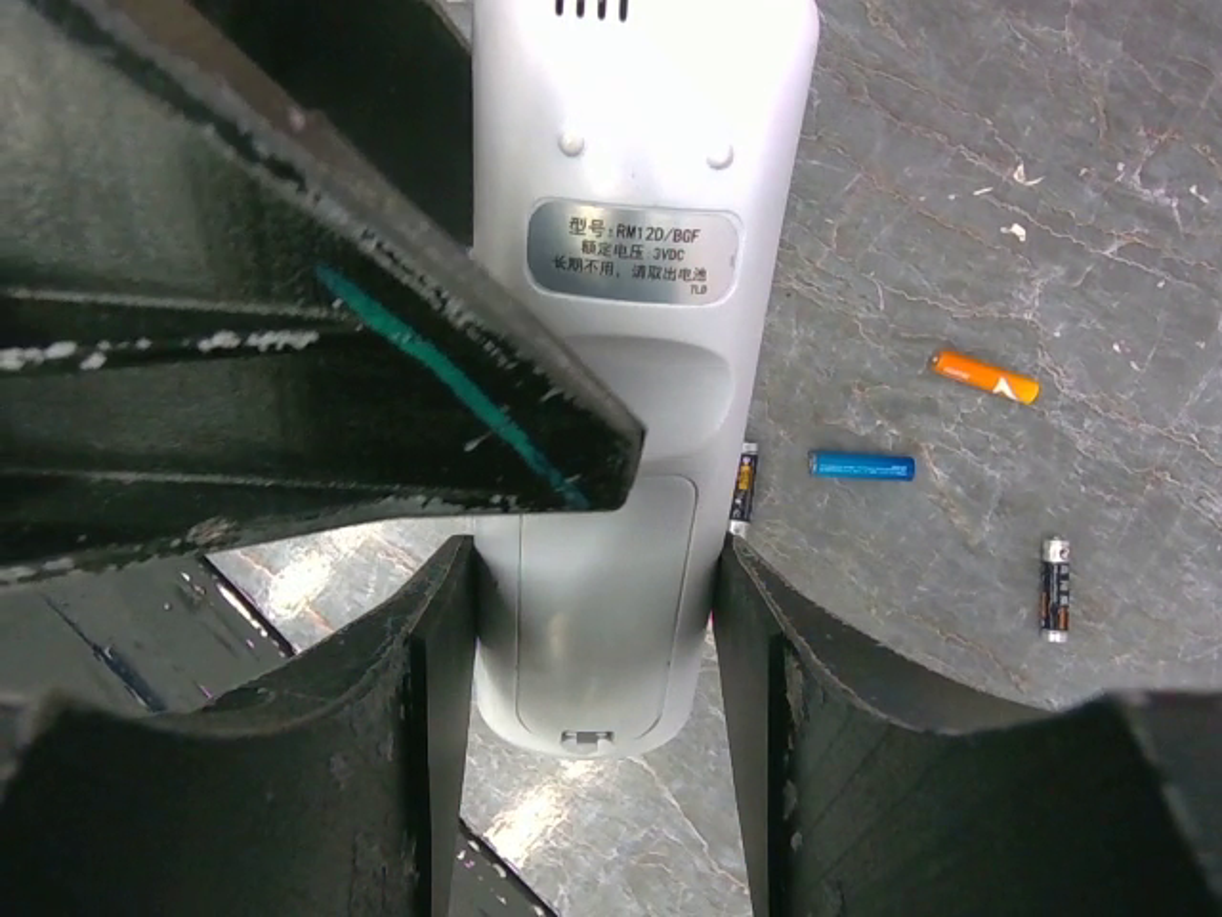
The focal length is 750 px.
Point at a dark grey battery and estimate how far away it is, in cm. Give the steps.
Position in the image: (1054, 558)
Edge pixels: (1055, 537), (1055, 640)
Size in pixels = 640 - 537 = 103 px
Actual size ~ 4.2 cm
Depth = focal length * actual size / size in pixels = 750 * 4.2 / 103 = 30.6 cm
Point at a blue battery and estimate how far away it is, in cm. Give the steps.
Position in the image: (860, 467)
Edge pixels: (810, 463), (912, 468)
Size in pixels = sqrt((912 - 810)**2 + (468 - 463)**2) = 102 px
Actual size ~ 4.2 cm
Depth = focal length * actual size / size in pixels = 750 * 4.2 / 102 = 30.9 cm
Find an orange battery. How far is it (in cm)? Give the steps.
Position in the image: (948, 363)
Edge pixels: (933, 358), (1038, 395)
Size in pixels = sqrt((1038 - 933)**2 + (395 - 358)**2) = 111 px
Actual size ~ 4.5 cm
Depth = focal length * actual size / size in pixels = 750 * 4.5 / 111 = 30.4 cm
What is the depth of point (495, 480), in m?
0.086
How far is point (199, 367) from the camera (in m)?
0.071
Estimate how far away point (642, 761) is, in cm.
32.0
